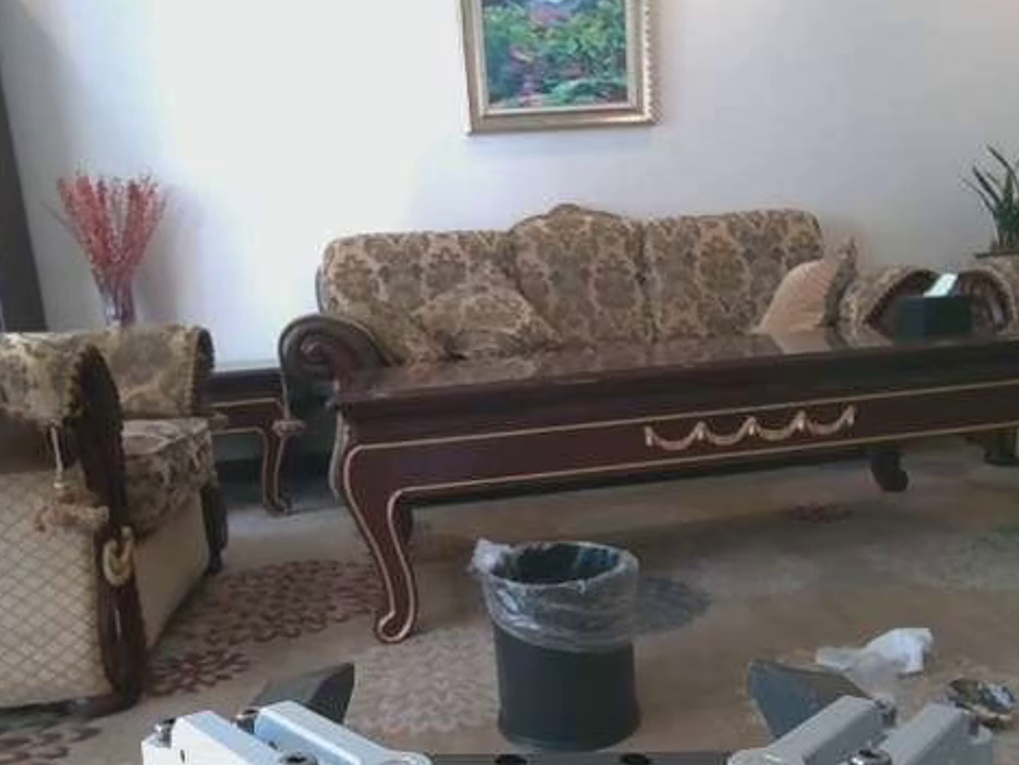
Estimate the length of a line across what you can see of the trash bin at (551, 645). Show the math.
True span ≈ 20.1 cm
Edges: (496, 645), (631, 645)
Span in the image = 631 - 496 = 135 px
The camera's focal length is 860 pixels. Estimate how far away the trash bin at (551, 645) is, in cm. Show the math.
Distance = focal length · true span / span in the image = 860 · 20.1 / 135 = 128.0 cm
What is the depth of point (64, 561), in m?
1.42
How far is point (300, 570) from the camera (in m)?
2.29
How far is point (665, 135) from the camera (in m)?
3.66
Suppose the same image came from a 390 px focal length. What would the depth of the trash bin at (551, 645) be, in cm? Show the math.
Distance = focal length · true span / span in the image = 390 · 20.1 / 135 = 58.1 cm
